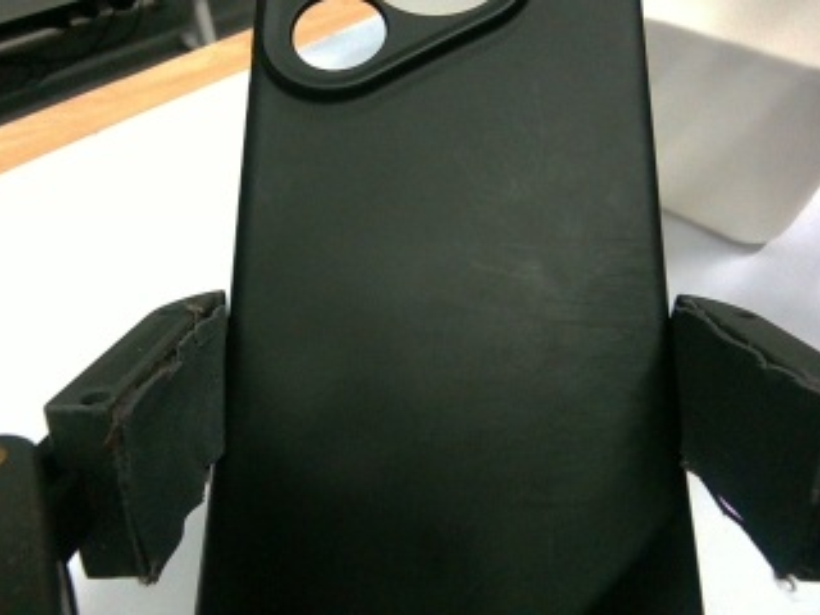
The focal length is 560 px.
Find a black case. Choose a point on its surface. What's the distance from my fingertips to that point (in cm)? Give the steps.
Where the fingertips would meet: at (445, 340), depth: about 11.2 cm
Black case: at (449, 480), depth: about 9.1 cm
Ahead = object depth - fingertip depth = 9.1 - 11.2 = -2.1 cm
Right of the fingertips: about -0.1 cm
Down from the fingertips: about 2.2 cm
Straight-line distance = sqrt(ahead^2 + right^2 + down^2) = sqrt((-2.1)^2 + (-0.1)^2 + 2.2^2) = 3.0 cm
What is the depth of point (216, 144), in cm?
34.9
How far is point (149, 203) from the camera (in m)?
0.311
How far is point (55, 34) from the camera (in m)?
1.821
